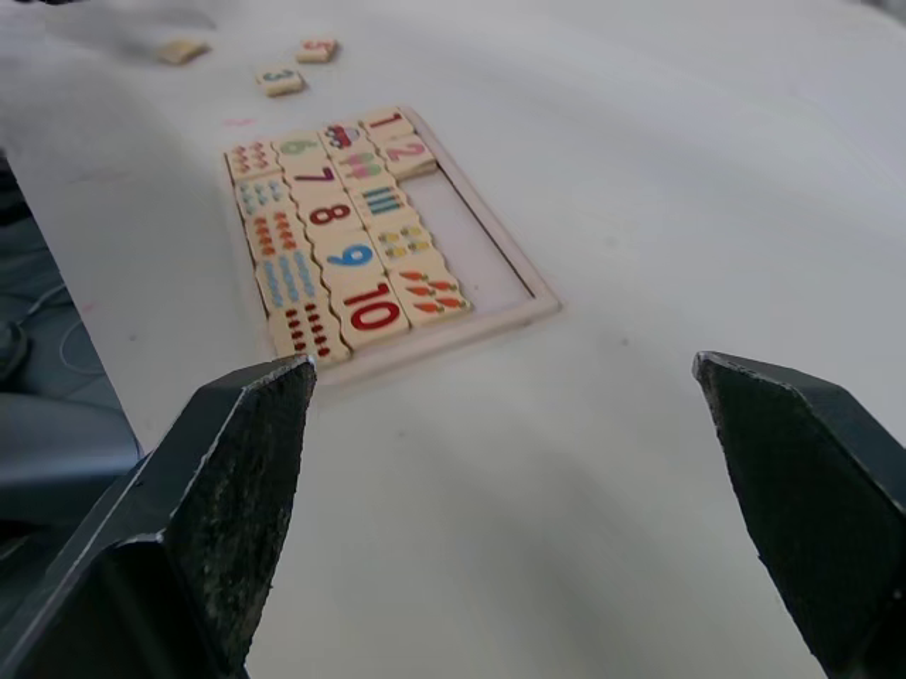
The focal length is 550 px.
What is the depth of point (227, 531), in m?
0.066
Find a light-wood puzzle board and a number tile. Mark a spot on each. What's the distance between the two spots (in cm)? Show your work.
Light-wood puzzle board: at (507, 293), depth: about 24.7 cm
Number tile: at (365, 304), depth: about 24.3 cm
Gap across the image: about 6.3 cm
Depth gap = 24.7 - 24.3 = 0.4 cm
Total distance = sqrt(gap across the image^2 + depth gap^2) = sqrt(6.3^2 + 0.4^2) = 6.3 cm
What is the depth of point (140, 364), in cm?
23.1
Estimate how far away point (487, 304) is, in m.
0.243
